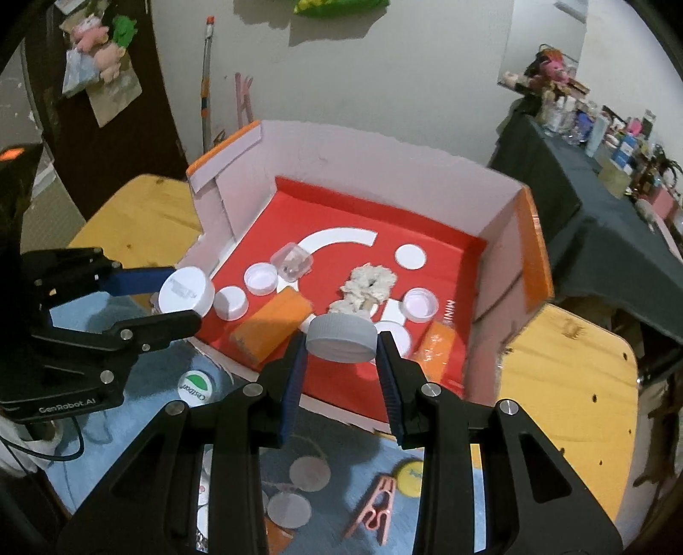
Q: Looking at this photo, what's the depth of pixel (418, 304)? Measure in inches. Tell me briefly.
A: From the lens, pixel (418, 304) is about 8.8 inches away.
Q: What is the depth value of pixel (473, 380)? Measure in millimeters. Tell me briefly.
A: The depth of pixel (473, 380) is 171 millimeters.
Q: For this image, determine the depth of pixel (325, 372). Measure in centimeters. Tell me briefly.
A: Pixel (325, 372) lies at roughly 19.8 centimeters from the camera.
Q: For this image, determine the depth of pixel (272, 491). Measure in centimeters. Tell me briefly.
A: Looking through the camera, pixel (272, 491) is about 14.6 centimeters away.
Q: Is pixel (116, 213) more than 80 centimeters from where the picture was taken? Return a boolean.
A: false
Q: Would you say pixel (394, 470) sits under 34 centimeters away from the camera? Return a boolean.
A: true
